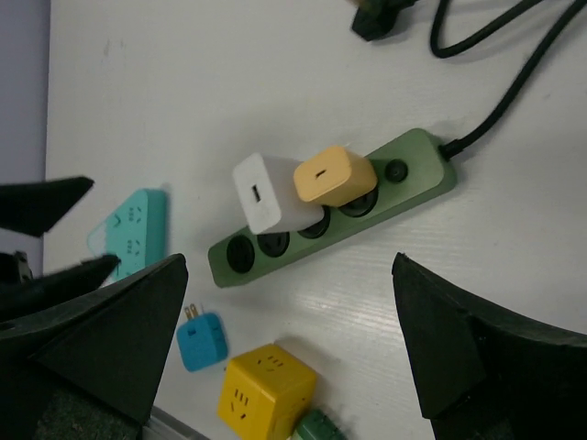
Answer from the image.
An arm moving in from the image's left side grabs the first object it reaches horizontally. Which is it, the black plug @ (376, 17) or the blue plug @ (200, 336)?
Answer: the blue plug
To put a marker next to the black plug @ (376, 17) on the side farthest from the teal power strip @ (133, 233), should it go on the right or left of the black plug @ (376, 17) in the photo?
Answer: right
If a right-to-left scan line sweeps across the photo, does it pass the gripper before or after the blue plug @ (200, 336)?
Answer: before
To set a sponge in the same half of the image as the teal power strip @ (133, 233), should the robot put it in the right or left half?
Answer: left
Which direction should the white adapter @ (273, 208) be pushed, away from the camera or toward the camera, so it ends up the same distance from the lens as the teal power strip @ (133, 233)?
Answer: away from the camera
After applying np.flipud to the image, which would appear lower, the black plug @ (376, 17) or the blue plug @ (200, 336)?
Answer: the black plug
